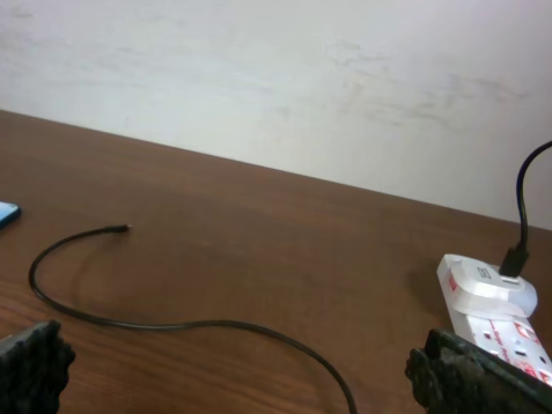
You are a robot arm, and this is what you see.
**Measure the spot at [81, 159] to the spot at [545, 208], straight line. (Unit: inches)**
27.9 in.

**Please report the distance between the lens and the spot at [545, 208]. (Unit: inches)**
23.6 in.

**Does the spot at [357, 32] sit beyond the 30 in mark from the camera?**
No.

